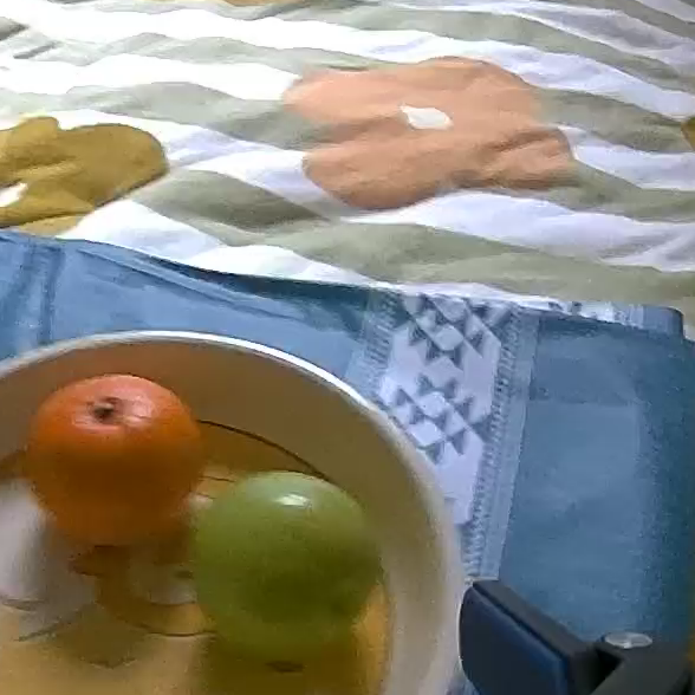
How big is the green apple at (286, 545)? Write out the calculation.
Real size ≈ 5.3 cm
Edges: (286, 472), (286, 660)
Size in the image = 660 - 472 = 188 px
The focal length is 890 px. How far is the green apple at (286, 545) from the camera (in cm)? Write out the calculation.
Depth = focal length · real size / size in the image = 890 · 5.3 / 188 = 25.1 cm
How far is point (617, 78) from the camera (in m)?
0.849
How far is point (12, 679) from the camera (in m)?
0.259
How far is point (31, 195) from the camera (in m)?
0.787
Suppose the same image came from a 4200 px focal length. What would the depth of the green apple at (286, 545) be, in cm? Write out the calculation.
Depth = focal length · real size / size in the image = 4200 · 5.3 / 188 = 118.4 cm
